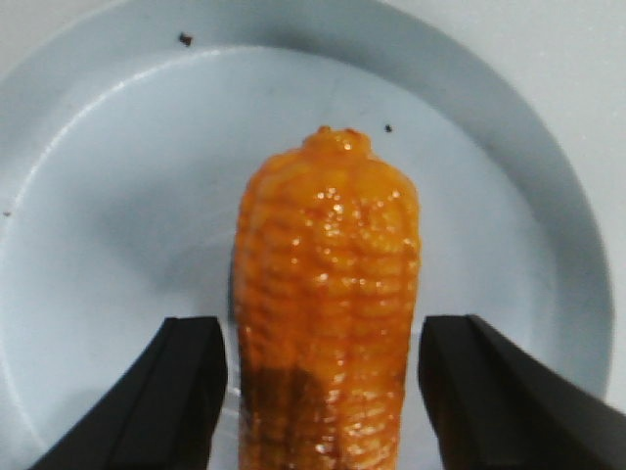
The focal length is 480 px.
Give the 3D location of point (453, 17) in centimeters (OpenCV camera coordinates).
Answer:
(3.8, -5.5, 13.0)

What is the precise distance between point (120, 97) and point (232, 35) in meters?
0.034

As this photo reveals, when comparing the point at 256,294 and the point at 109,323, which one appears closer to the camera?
the point at 256,294

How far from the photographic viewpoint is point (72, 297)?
0.141 meters

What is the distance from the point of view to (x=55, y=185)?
0.136m

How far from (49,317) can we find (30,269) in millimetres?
15

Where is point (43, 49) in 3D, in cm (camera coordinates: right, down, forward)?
(-6.6, -4.3, 12.0)

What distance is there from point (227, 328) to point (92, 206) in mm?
52

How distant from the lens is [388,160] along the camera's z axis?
138 mm

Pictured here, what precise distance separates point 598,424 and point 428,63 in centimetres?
9.5

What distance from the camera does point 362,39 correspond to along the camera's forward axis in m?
0.128

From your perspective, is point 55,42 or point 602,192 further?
point 602,192

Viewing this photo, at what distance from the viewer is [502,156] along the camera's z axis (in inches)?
5.38

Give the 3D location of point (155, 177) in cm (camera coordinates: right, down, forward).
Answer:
(-4.4, -1.3, 13.6)

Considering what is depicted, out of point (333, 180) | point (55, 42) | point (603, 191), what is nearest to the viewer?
point (333, 180)

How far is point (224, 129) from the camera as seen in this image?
0.135 metres

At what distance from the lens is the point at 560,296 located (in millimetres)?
139

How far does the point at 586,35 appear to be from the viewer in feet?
0.442

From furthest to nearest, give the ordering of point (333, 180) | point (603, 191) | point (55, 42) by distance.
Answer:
point (603, 191)
point (55, 42)
point (333, 180)

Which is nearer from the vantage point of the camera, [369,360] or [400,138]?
[369,360]

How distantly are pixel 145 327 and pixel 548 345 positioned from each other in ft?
0.389

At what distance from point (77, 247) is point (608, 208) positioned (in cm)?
15.4

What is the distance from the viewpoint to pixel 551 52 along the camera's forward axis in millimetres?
135
